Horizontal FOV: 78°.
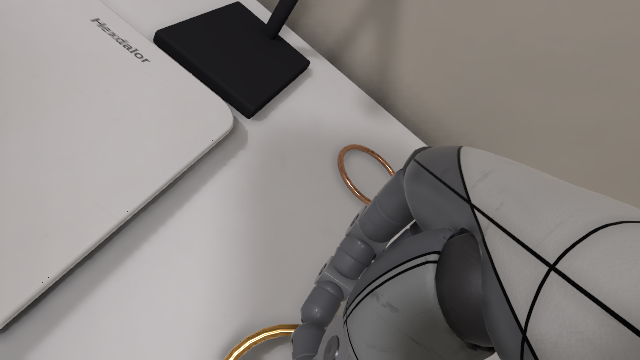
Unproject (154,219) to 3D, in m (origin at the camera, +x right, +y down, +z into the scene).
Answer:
(-0.087, 0.021, 0.206)

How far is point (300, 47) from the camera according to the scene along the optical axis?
0.410m

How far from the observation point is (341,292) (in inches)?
6.90

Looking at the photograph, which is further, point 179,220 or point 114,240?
point 179,220

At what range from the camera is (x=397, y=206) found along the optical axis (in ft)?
0.493

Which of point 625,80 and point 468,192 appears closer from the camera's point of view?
point 468,192

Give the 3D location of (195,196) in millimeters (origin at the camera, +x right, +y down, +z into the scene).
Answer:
(-73, 10, 229)

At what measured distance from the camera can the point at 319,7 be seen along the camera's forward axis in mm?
419

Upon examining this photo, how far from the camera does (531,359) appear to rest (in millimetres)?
60

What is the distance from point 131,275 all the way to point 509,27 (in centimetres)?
37.6

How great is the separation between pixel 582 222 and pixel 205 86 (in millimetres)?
241

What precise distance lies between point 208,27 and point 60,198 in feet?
0.651

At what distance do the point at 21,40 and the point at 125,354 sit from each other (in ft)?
0.549

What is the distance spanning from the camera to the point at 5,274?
0.142 meters

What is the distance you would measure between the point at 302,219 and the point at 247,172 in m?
0.049

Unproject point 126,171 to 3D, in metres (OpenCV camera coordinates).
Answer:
(-0.095, -0.004, 0.193)

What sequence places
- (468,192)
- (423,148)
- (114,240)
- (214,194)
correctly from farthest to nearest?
(214,194)
(114,240)
(423,148)
(468,192)

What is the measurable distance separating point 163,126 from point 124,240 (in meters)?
0.068

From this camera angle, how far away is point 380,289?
0.092m

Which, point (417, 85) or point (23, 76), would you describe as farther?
point (417, 85)

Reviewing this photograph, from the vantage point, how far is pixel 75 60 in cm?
21.5

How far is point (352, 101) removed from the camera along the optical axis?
1.326 feet

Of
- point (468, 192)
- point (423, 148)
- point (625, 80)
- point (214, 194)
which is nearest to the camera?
point (468, 192)
